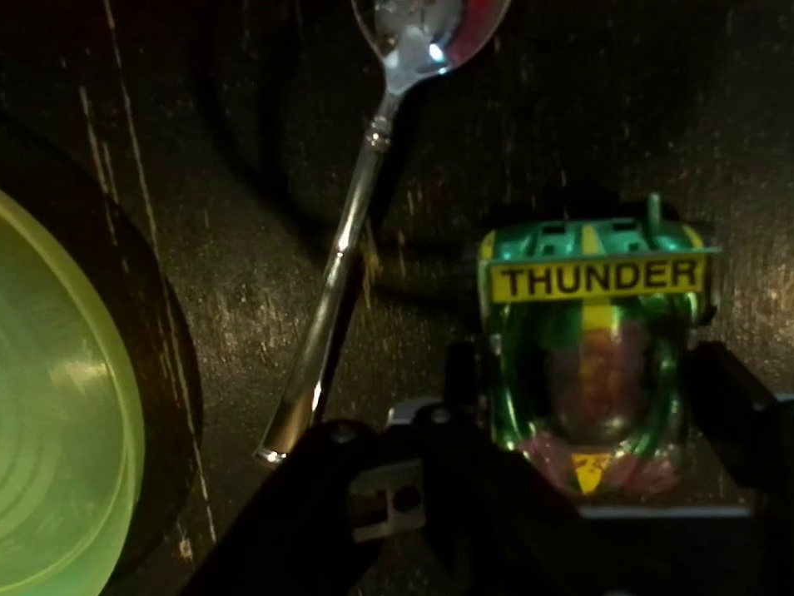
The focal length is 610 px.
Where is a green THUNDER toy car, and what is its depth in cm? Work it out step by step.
Pixel: (595, 349)
Edges: (485, 350), (687, 344)
Span in pixels = √((687 - 485)² + (350 - 344)²) = 202 px
True span ≈ 4.7 cm
Distance from the camera = focal length · true span / span in pixels = 610 · 4.7 / 202 = 14.2 cm
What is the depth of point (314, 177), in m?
0.177
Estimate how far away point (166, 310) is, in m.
0.191
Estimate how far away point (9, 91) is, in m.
0.178
